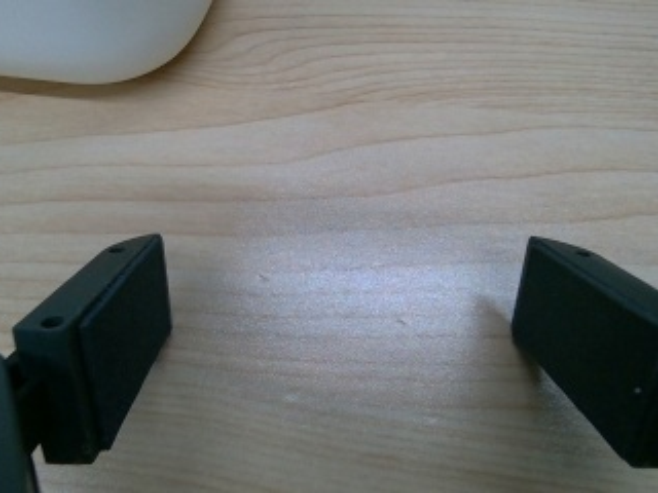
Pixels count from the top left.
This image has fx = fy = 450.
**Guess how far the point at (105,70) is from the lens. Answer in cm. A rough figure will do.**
12

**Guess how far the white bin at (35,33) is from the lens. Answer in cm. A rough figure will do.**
11

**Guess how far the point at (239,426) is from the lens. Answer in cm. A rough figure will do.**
9

